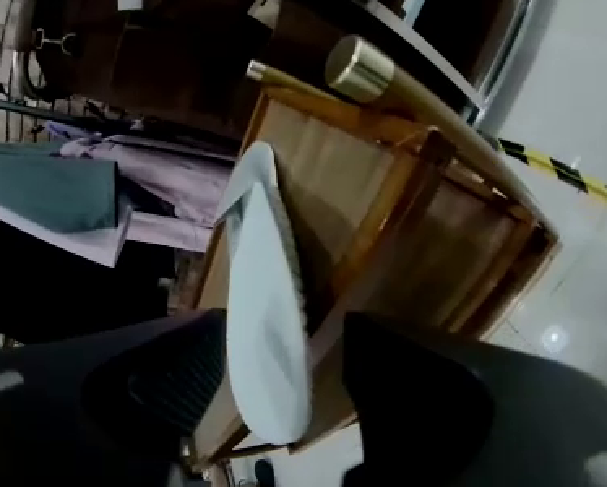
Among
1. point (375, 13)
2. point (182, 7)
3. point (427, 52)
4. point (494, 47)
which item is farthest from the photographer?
point (494, 47)

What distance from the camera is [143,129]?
42.8 cm

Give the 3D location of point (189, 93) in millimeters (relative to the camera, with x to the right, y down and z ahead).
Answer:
(-177, -224, 304)

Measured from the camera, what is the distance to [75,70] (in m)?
0.220

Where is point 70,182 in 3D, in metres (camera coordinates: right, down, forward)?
(-0.374, -0.079, 0.290)

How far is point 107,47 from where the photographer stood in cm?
21.5

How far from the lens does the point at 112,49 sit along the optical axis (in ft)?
0.720

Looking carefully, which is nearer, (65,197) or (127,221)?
(65,197)

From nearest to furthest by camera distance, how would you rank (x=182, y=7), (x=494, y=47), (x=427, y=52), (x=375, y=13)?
(x=182, y=7)
(x=375, y=13)
(x=427, y=52)
(x=494, y=47)

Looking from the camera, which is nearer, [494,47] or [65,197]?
[65,197]

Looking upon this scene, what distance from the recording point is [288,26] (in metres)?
0.260

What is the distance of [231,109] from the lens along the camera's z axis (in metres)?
0.352

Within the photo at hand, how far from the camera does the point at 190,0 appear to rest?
0.189 meters

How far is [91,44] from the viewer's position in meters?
0.200

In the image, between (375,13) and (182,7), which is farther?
(375,13)

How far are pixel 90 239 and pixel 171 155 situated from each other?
8.71 inches

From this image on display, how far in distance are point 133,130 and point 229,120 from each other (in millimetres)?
258

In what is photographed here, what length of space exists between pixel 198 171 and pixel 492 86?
2.470ft

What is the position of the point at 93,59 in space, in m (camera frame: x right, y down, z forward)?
(-0.310, -0.252, 0.218)

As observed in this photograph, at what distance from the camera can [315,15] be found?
0.259m

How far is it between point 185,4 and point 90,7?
0.150 meters

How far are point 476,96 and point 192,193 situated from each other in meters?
0.705

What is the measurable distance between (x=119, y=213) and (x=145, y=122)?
0.740 ft
